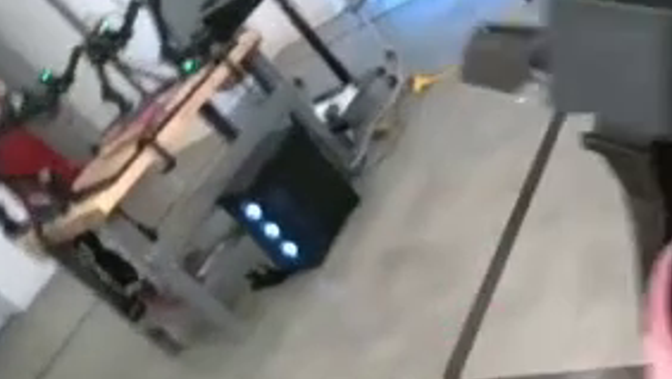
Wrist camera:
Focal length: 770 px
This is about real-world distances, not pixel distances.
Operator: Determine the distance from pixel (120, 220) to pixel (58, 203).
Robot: 1.1 feet
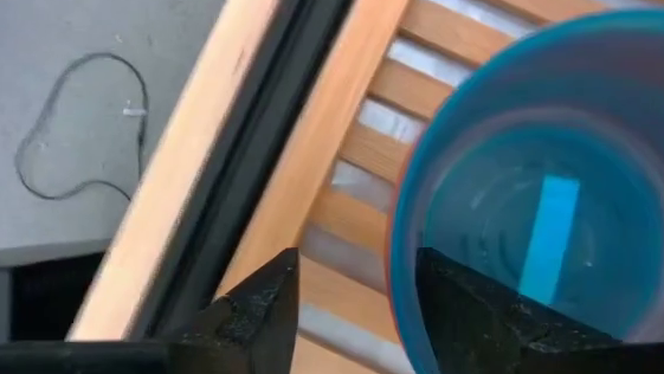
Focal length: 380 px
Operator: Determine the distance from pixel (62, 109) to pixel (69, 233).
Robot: 1.1 feet
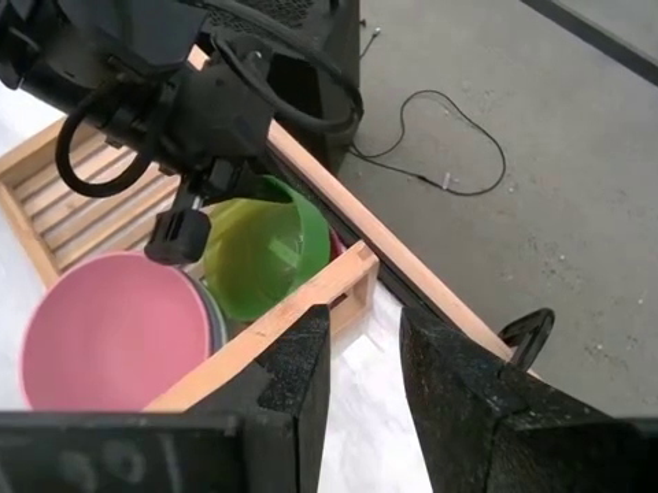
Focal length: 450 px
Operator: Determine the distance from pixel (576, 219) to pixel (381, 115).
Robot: 2.3 feet
